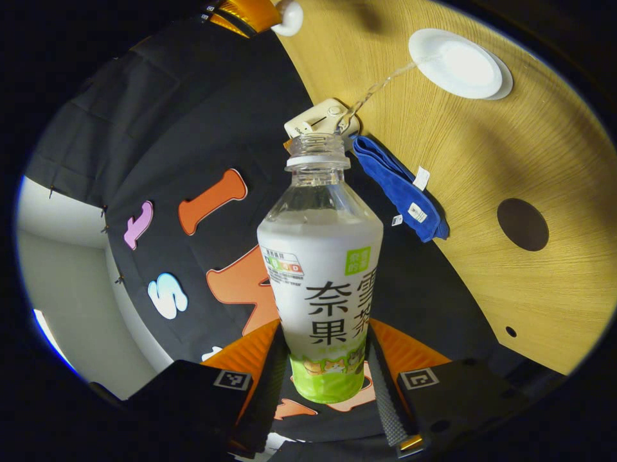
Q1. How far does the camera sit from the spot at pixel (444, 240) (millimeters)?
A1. 450

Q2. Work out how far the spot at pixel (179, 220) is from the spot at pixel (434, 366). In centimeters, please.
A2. 81.6

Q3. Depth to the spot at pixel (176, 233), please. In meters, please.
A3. 0.663

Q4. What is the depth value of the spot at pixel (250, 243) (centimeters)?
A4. 59.9

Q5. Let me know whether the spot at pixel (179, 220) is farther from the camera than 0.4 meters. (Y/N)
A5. Y.

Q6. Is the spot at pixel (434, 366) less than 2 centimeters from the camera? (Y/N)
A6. N.

